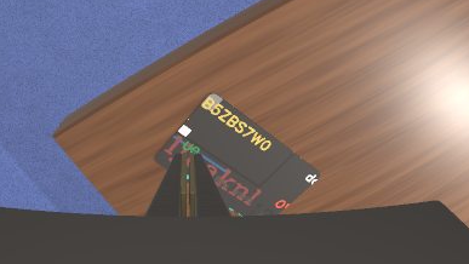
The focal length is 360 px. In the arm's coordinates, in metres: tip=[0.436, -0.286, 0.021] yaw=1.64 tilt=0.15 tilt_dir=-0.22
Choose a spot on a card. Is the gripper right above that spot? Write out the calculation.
Card: pixel (241, 159)
Going straight down, the gripper lands at: (191, 119)
Error right in the picture ≈ 0.028 m
Error up in the picture ≈ -0.025 m
Picture right, in the arm's axes = (cos(yaw), sin(yaw)) = (cos(1.64), sin(1.64)) = (-0.069, 0.998)
Picture up, in the arm's axes = (-sin(yaw), cos(yaw)) = (-0.998, -0.069)
Move = error right × picture right + error up × picture up = 0.028 × (-0.069, 0.998) + (-0.025) × (-0.998, -0.069) = (0.023, 0.030) m
New position = tip + move = (0.436, -0.286) + (0.023, 0.030) = (0.459, -0.256) m
Distance to move = √(0.023² + 0.030²) = 0.038 m
Lined up (within 0.02 m)? 0.038 ≥ 0.02, so no
